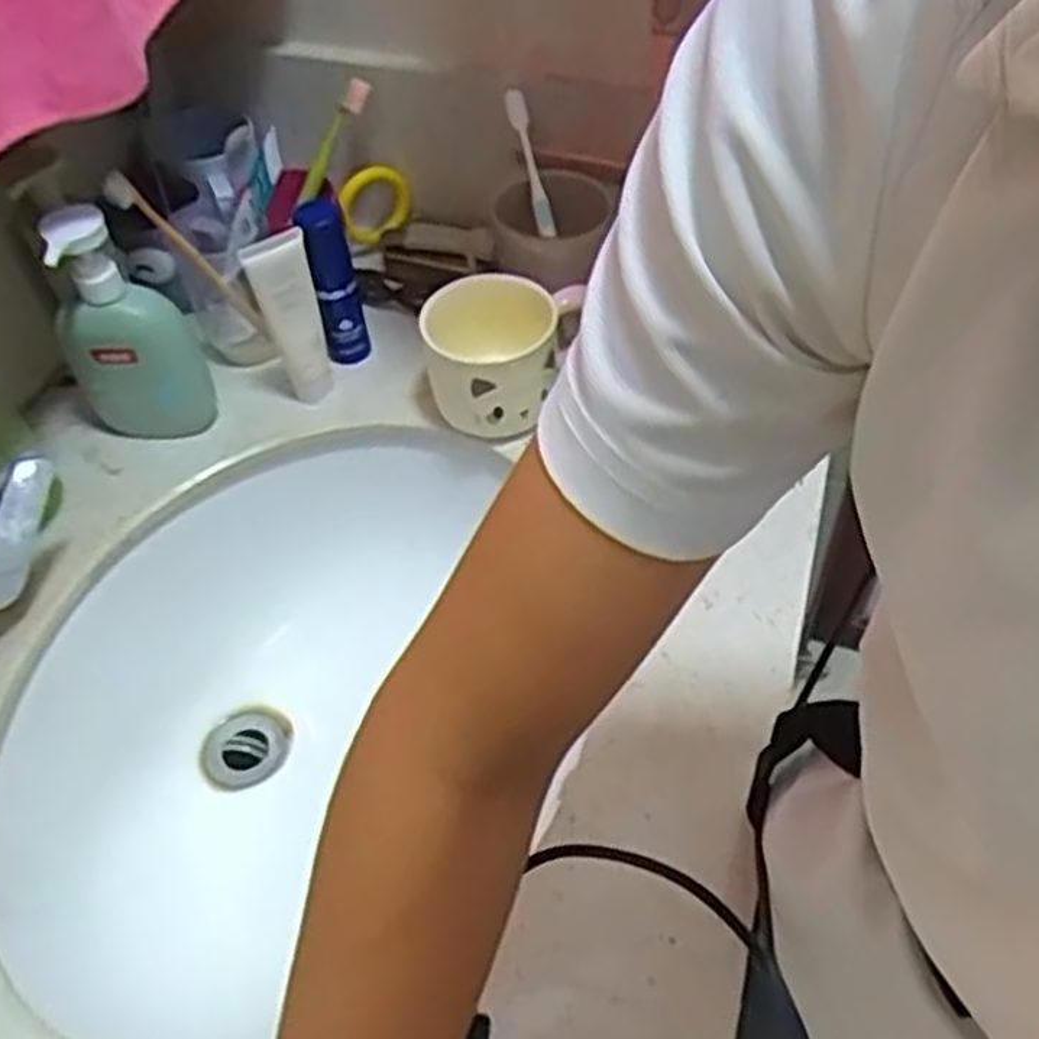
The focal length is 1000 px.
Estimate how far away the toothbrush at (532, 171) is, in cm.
75.3
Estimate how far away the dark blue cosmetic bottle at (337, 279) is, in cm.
73.2
